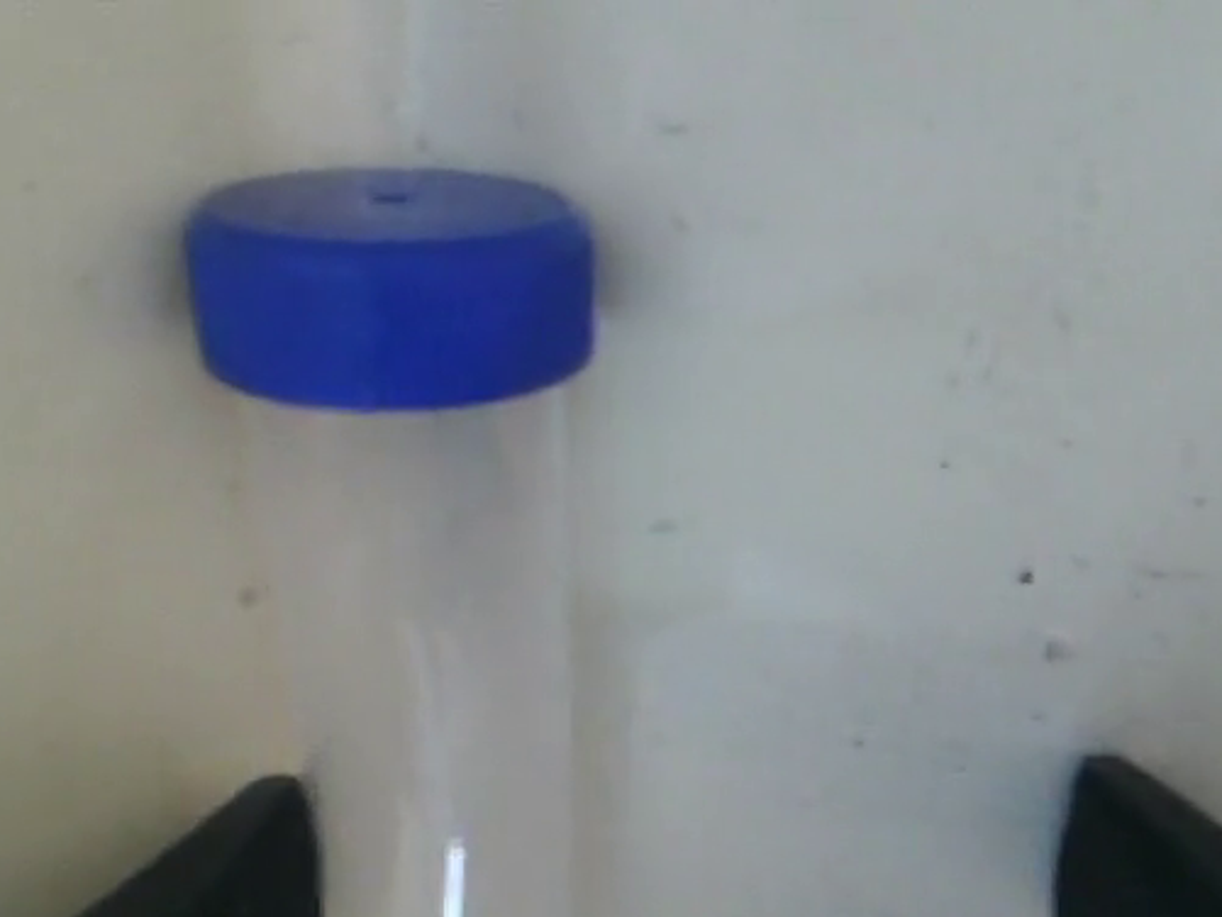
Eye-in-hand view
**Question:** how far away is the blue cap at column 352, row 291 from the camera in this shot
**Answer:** Depth: 8.6 centimeters.

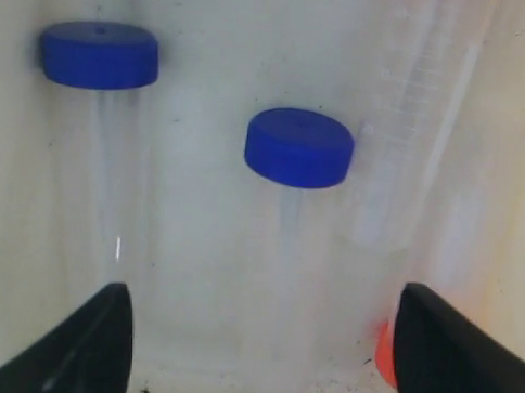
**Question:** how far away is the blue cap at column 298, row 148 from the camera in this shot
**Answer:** Depth: 16.0 centimeters.

